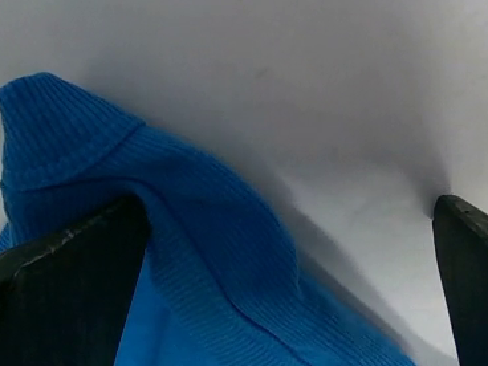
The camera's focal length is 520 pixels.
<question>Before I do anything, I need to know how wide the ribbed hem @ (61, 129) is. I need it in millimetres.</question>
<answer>22 millimetres</answer>
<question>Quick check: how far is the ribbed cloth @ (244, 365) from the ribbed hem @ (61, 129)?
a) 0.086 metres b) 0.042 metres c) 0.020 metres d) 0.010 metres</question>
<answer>a</answer>
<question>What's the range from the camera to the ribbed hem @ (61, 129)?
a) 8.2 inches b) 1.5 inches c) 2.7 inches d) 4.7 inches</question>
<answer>d</answer>
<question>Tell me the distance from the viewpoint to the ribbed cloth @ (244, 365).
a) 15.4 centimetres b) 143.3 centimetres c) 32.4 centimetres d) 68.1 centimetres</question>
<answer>a</answer>
